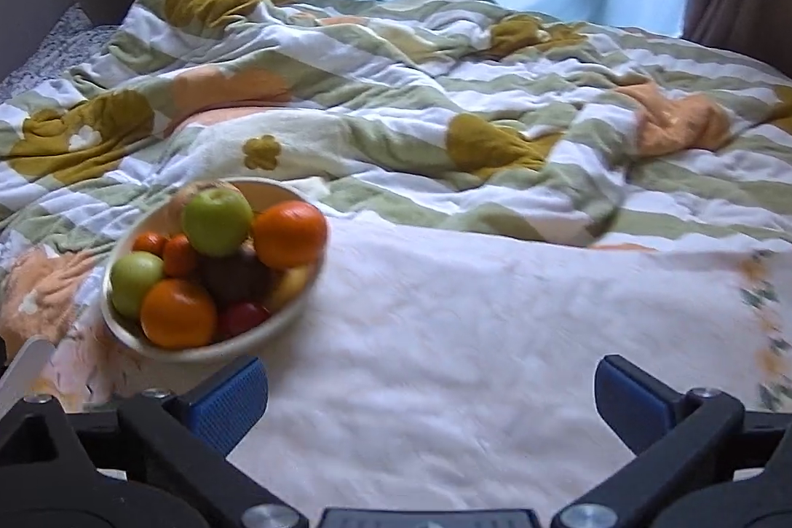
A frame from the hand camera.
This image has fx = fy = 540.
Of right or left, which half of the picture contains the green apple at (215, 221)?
Left
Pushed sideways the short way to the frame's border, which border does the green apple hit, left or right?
Left
